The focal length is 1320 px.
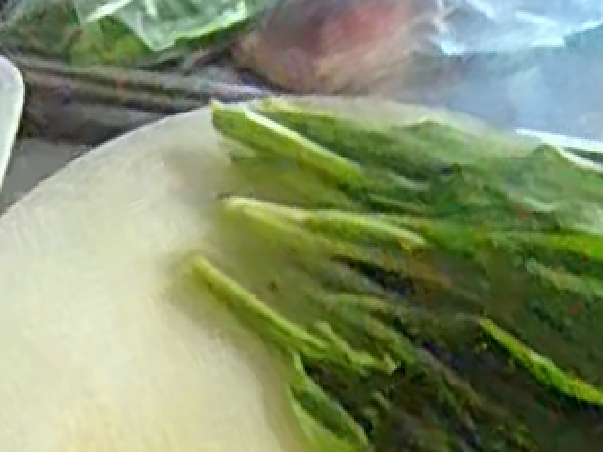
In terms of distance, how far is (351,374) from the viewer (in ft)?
2.068

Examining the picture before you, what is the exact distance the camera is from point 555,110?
0.891 meters

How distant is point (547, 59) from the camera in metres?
0.880

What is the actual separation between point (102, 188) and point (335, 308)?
5.53 inches

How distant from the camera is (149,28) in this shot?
2.803 feet

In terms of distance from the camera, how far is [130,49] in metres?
0.850

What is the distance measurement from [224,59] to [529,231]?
322 mm

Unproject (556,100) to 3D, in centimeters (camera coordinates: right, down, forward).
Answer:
(17.0, -8.4, 89.2)

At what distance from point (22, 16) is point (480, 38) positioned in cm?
29.3

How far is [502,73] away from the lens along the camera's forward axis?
2.881 ft

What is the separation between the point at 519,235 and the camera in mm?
618

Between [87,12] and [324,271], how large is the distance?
0.269 meters

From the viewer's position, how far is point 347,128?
715 mm

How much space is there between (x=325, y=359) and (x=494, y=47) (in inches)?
12.02

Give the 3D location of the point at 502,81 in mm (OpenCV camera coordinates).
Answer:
(132, -96, 881)

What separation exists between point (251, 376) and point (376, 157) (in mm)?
139

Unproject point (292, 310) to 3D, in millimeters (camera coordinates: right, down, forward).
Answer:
(-5, 41, 649)

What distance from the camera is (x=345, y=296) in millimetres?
650
